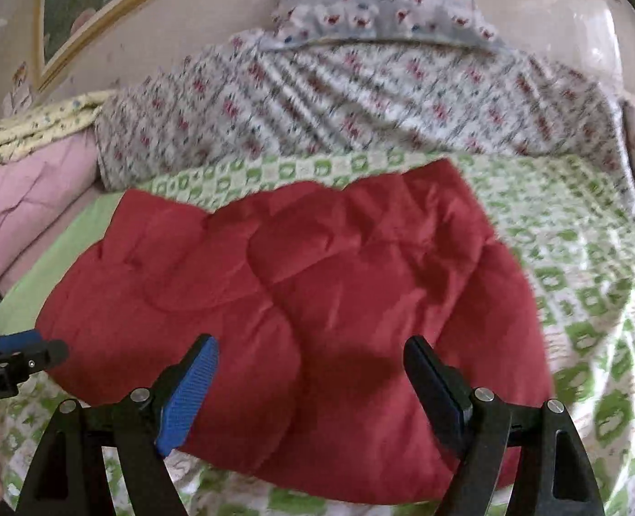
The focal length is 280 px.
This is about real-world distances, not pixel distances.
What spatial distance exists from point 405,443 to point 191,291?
172 mm

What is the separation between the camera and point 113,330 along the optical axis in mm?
175

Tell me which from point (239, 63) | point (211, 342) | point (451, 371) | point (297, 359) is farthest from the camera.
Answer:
point (239, 63)

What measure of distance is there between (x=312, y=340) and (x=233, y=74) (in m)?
0.63

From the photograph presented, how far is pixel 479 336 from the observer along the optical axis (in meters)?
0.13

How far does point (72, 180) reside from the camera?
57.5 cm

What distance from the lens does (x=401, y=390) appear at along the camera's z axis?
4.75 inches

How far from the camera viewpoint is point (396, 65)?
20.08 inches

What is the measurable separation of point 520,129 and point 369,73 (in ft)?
1.28

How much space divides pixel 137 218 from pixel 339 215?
27.8cm

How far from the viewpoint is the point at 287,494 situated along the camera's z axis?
5.28 inches

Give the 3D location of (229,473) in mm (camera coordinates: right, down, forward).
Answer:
(-65, 163, 158)

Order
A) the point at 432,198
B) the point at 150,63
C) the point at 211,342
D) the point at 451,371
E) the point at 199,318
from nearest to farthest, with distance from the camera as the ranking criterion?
the point at 451,371
the point at 211,342
the point at 199,318
the point at 432,198
the point at 150,63

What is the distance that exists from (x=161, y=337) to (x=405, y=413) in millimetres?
154

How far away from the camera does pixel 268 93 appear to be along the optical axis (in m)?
0.54

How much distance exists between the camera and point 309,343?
0.14 metres

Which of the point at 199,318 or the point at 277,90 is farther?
the point at 277,90

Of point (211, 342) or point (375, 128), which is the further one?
point (375, 128)

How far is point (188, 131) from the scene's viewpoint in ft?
1.98

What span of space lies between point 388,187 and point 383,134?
1.259 ft

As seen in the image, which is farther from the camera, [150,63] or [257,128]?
[150,63]

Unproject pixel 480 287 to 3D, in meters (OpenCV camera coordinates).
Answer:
(0.107, 0.019, 0.161)

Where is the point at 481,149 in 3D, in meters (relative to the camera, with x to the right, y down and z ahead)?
(0.381, -0.251, 0.534)
